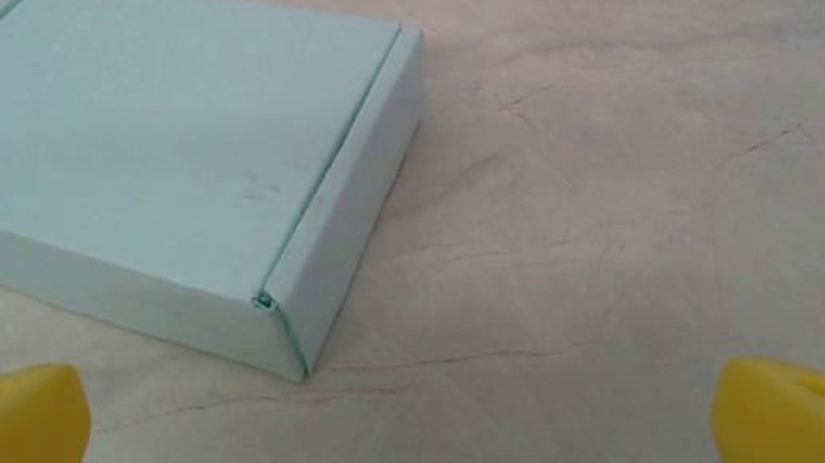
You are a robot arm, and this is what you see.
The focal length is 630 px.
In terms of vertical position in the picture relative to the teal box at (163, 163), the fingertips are further down.
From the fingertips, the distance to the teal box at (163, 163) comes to 4 inches.
